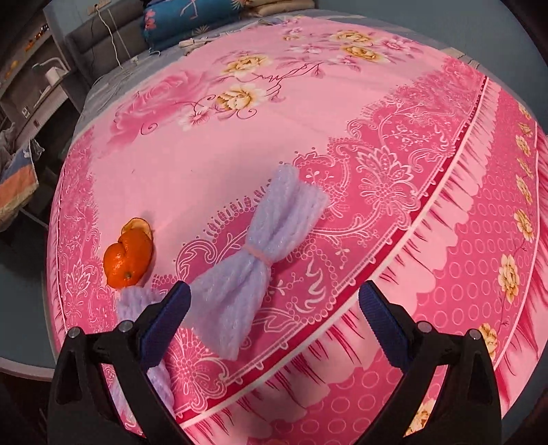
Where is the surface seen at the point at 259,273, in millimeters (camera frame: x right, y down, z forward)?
(-11, 35, 142)

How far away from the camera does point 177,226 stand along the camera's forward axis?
0.654 ft

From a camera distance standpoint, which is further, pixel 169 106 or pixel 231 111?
pixel 169 106

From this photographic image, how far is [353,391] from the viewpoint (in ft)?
0.363

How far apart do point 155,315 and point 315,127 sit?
24.5 centimetres

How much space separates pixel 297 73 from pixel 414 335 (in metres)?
0.398

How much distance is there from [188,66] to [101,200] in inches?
18.08

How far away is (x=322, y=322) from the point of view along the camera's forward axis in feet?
0.464

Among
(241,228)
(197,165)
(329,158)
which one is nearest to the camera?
(241,228)

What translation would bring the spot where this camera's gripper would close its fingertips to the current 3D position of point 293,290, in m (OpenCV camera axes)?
(0.012, 0.016, 0.027)

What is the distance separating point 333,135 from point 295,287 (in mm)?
175

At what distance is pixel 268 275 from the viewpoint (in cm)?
14.6

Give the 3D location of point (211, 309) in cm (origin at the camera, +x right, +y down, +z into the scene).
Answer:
(-4.3, 5.8, 12.7)

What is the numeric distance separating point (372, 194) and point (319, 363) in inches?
6.01

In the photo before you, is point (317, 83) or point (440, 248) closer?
point (440, 248)

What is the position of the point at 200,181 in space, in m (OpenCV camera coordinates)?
(-0.084, -0.046, 0.224)

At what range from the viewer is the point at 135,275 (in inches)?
6.33

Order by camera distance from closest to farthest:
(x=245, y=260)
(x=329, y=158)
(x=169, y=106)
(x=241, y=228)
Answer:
(x=245, y=260) → (x=241, y=228) → (x=329, y=158) → (x=169, y=106)

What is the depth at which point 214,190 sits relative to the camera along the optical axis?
0.214 metres

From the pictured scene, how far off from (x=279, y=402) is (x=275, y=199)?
6.19 inches

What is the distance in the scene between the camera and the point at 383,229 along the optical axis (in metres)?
0.166

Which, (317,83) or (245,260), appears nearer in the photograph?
(245,260)

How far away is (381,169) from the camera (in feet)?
0.631

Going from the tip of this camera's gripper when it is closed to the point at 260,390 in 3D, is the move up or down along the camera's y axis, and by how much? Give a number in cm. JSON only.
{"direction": "down", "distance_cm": 8.9}

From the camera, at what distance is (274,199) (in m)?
0.158

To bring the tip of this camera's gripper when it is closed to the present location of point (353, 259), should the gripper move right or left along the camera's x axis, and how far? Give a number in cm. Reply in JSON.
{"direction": "right", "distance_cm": 6.2}

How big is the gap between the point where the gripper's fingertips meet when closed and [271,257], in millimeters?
22
